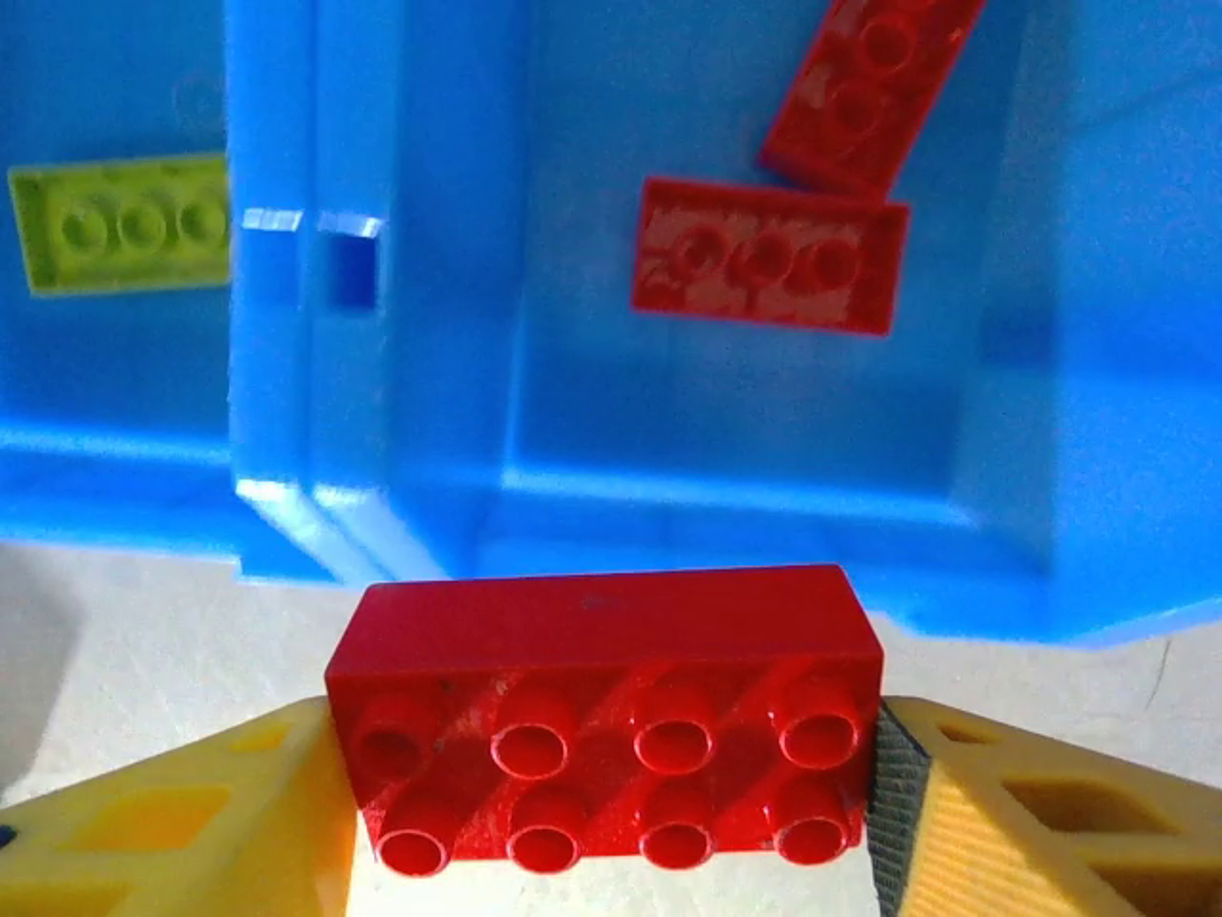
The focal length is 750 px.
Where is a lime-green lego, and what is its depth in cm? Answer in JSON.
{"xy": [125, 224], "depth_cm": 19.5}
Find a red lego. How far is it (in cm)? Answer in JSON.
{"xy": [669, 717], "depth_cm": 8.3}
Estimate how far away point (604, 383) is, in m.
0.210
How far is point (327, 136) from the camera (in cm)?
9.7
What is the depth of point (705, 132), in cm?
19.9
